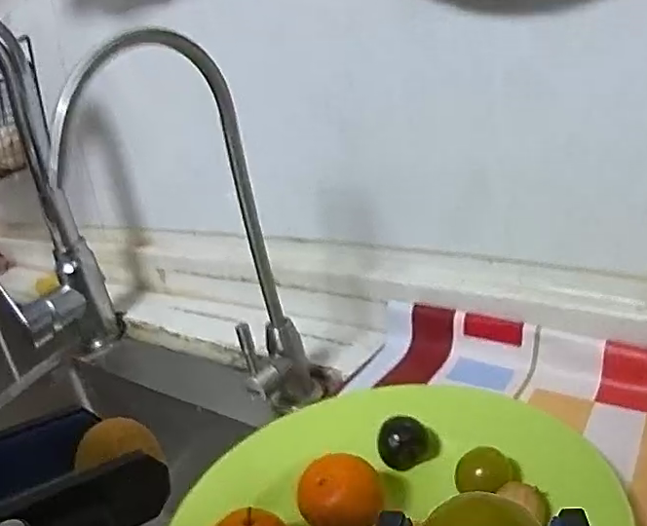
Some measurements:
**Distance of the spot at pixel column 85, row 350 from the lens?
(A) 12.9 inches (B) 39.8 inches (C) 22.6 inches**
C

**Please report the distance between the lens and the spot at pixel column 463, row 235.
(A) 7.5 inches (B) 1.8 inches (C) 3.7 inches (D) 15.3 inches**
D

**The spot at pixel column 165, row 393 and the spot at pixel column 419, row 483: which of them is farther from the lens?
(A) the spot at pixel column 419, row 483 (B) the spot at pixel column 165, row 393**
B

**Hey, which is nearer the camera, the spot at pixel column 596, row 323 or the spot at pixel column 47, row 453?
(A) the spot at pixel column 596, row 323 (B) the spot at pixel column 47, row 453**
B

**i need the depth for the spot at pixel column 398, row 249
(A) 16.8 inches (B) 27.3 inches (C) 10.4 inches (D) 6.4 inches**
A

**Could you tell me how far apart the spot at pixel column 47, row 453 and the spot at pixel column 419, row 483 really are?
(A) 4.5 inches (B) 7.6 inches**
B

